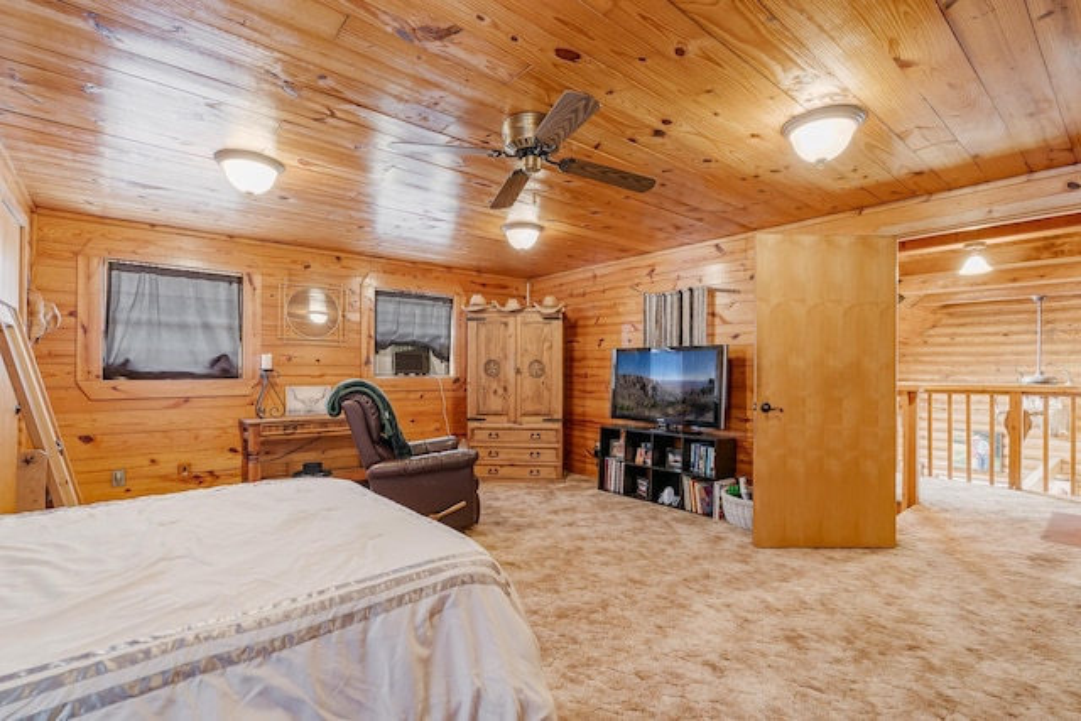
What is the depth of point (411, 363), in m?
5.617
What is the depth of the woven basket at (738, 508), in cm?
393.9
